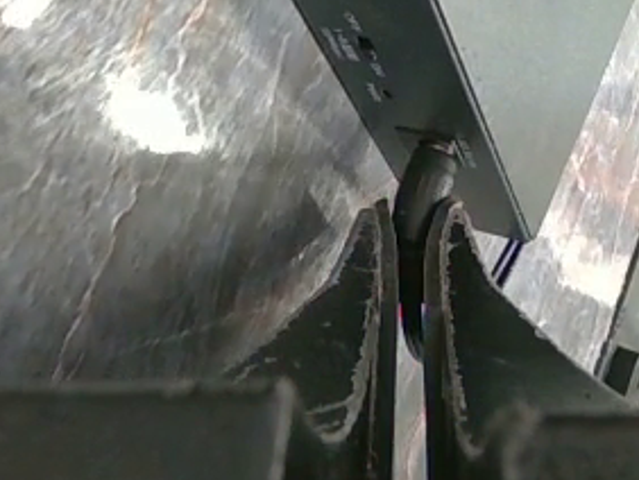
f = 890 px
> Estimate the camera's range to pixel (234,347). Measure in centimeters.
14.1 centimeters
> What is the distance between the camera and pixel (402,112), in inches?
5.5 inches
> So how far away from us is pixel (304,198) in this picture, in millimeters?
145 millimeters
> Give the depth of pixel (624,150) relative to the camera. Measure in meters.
0.297 meters
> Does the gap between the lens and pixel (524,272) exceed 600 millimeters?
No
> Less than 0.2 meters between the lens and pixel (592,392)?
Yes
